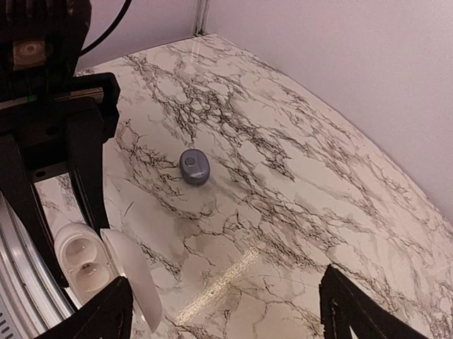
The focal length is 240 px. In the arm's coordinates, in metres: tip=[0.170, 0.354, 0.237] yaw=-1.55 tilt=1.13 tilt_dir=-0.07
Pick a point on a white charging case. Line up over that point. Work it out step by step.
White charging case: pixel (92, 261)
Going straight down, the gripper lands at: (188, 317)
Error right in the image ≈ -0.059 m
Error up in the image ≈ 0.008 m
Image right, in the arm's axes = (cos(yaw), sin(yaw)) = (cos(-1.55), sin(-1.55)) = (0.021, -1.000)
Image up, in the arm's axes = (-sin(yaw), cos(yaw)) = (1.000, 0.021)
Move = error right · image right + error up · image up = -0.059 · (0.021, -1.000) + 0.008 · (1.000, 0.021) = (0.007, 0.059) m
New position = tip + move = (0.170, 0.354) + (0.007, 0.059) = (0.177, 0.413) m
Distance to move = √(0.007² + 0.059²) = 0.059 m
Already lined up (within 0.02 m)? 0.059 ≥ 0.02, so no
